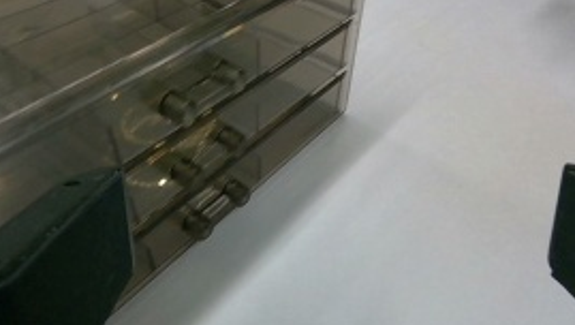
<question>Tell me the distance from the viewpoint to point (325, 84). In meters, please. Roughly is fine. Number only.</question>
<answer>0.26</answer>
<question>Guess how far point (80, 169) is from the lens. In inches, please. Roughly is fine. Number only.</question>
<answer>6</answer>
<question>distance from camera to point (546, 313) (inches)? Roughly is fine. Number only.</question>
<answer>8</answer>
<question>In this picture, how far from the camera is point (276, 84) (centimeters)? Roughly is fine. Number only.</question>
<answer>22</answer>
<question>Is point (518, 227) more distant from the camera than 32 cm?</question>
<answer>No</answer>
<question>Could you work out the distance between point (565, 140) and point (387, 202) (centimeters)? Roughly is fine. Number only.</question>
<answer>14</answer>
